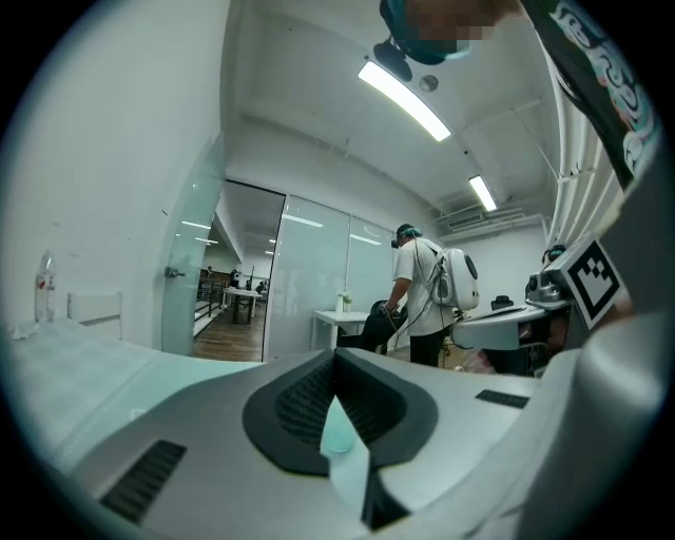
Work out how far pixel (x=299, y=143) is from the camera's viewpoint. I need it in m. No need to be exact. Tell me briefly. Estimated at 2.2 m.
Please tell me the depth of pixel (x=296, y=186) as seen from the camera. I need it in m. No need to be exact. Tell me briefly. Around 2.2 m.
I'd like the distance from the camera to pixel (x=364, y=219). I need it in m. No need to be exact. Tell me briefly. Looks like 2.7 m.
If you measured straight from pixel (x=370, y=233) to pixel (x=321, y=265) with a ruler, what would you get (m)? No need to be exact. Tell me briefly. About 1.1 m apart.
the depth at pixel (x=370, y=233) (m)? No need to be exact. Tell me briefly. About 2.8 m from the camera.
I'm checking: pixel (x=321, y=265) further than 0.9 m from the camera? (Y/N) Y.
